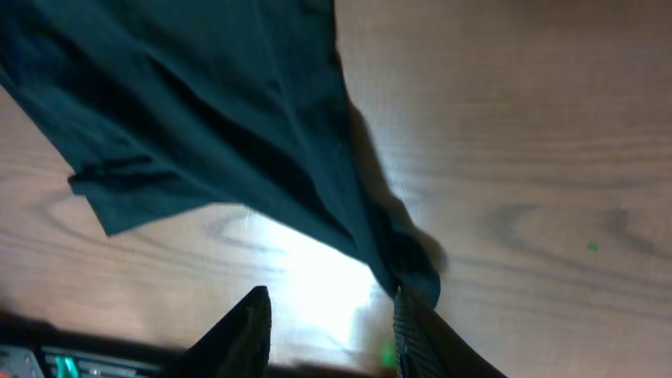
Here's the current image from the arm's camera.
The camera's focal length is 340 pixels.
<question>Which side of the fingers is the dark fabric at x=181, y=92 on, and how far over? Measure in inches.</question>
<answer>Left: 4.6 inches</answer>
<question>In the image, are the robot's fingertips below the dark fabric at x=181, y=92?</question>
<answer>Yes</answer>
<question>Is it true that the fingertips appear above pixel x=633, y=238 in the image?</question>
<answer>No</answer>
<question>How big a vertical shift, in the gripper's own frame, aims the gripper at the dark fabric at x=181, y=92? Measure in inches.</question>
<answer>Up: 1.1 inches</answer>
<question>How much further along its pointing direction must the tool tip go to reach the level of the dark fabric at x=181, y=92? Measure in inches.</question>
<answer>7.6 inches</answer>
